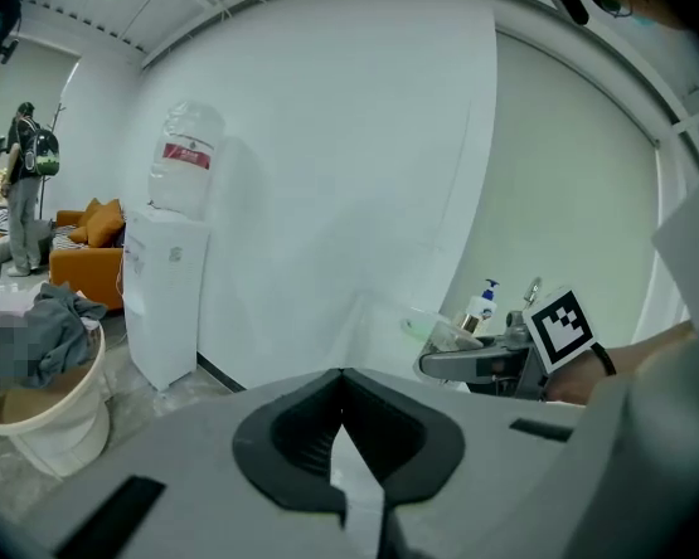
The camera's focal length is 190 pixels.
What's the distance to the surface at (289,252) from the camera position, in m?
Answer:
The surface at (289,252) sits about 0.680 m away.
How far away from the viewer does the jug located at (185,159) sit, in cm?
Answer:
Estimated at 51.4 cm.
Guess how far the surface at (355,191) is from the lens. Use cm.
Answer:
60.5 cm or so.
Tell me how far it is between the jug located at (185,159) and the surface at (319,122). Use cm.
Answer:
Somewhere around 54.5 cm.
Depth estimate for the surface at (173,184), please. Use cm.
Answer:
53.0 cm or so.
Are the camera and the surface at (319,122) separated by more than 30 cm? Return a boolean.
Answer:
True
